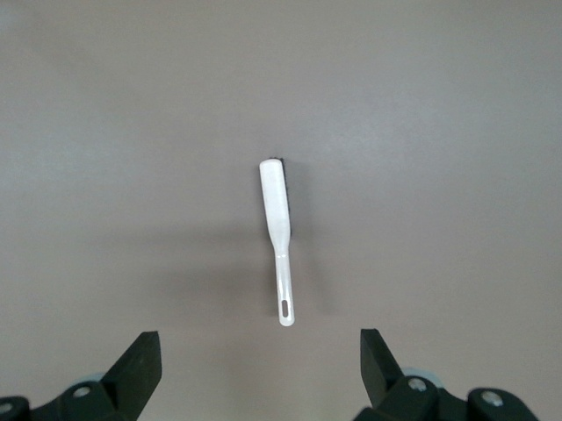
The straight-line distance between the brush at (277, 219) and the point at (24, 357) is 60.8cm.
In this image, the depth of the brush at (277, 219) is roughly 57.9cm.
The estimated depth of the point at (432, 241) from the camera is 60.2cm.
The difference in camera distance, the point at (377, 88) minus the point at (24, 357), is -11.3cm.
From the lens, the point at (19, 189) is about 65.5cm away.
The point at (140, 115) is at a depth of 62.0cm.
